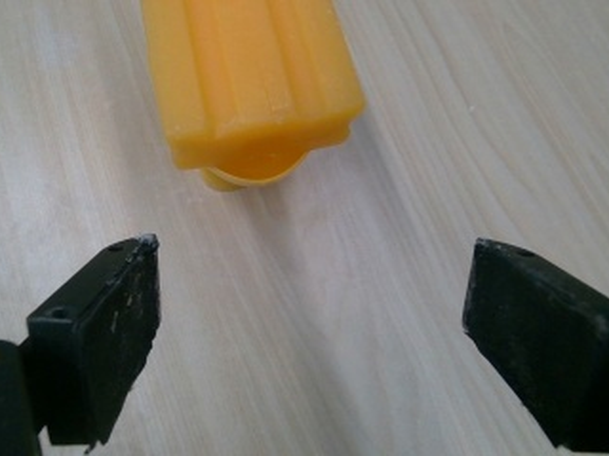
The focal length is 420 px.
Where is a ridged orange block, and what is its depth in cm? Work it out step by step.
Pixel: (259, 94)
Endpoints: (156, 99), (354, 71)
Span in pixels = √((354 - 156)² + (99 - 71)²) = 200 px
Real span ≈ 7.0 cm
Distance from the camera = focal length × real span / span in pixels = 420 × 7.0 / 200 = 14.7 cm
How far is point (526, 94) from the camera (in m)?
0.256
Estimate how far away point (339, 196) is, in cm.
22.8
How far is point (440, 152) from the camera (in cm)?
24.0
